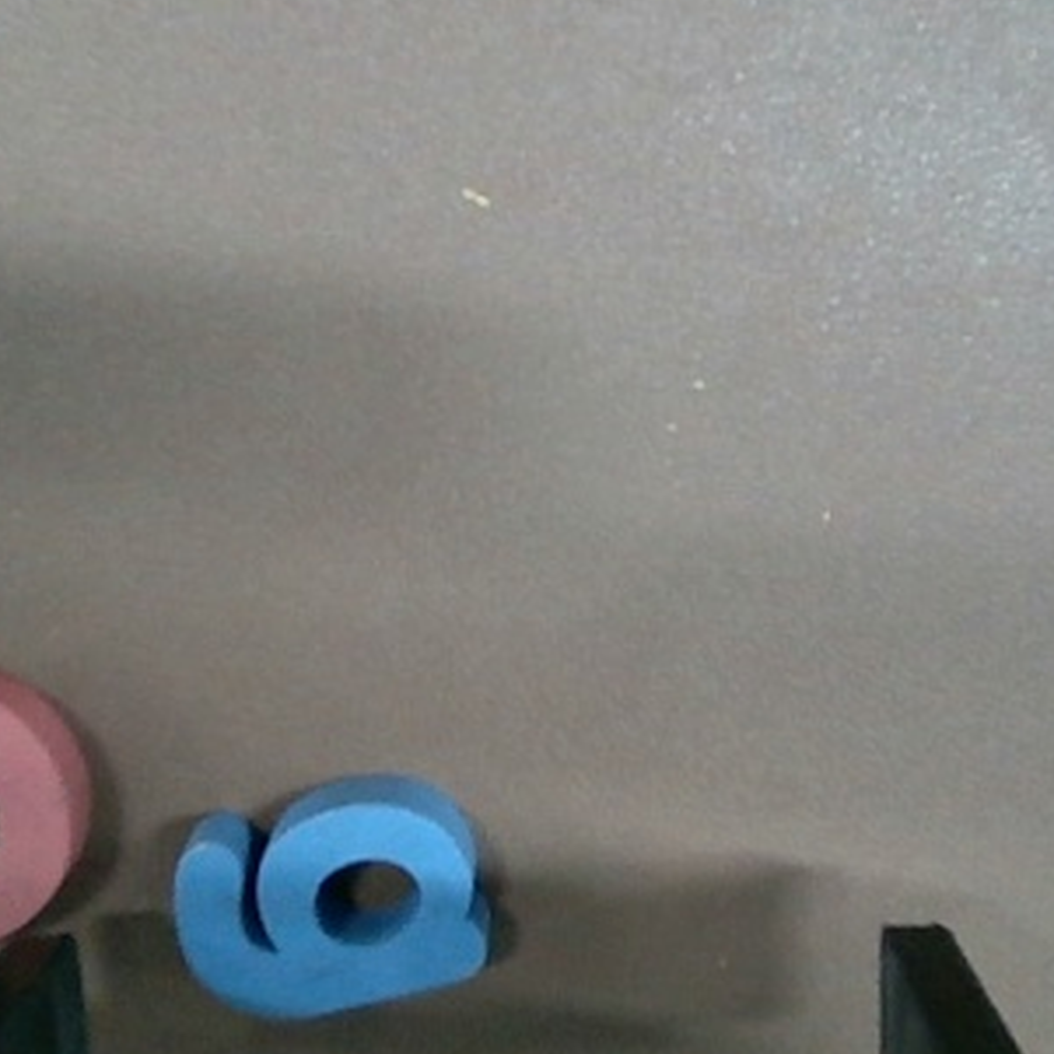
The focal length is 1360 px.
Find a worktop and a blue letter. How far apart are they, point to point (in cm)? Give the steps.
Worktop: at (849, 134), depth ≈ 14.9 cm
Blue letter: at (327, 901), depth ≈ 15.2 cm
Difference across the image ≈ 10.3 cm
Depth difference = 15.2 − 14.9 = 0.3 cm
Distance = √(difference across the image² + depth difference²) = √(10.3² + 0.3²) = 10.3 cm
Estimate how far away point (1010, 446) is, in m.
0.156
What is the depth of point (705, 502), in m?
0.153
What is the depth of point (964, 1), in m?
0.148
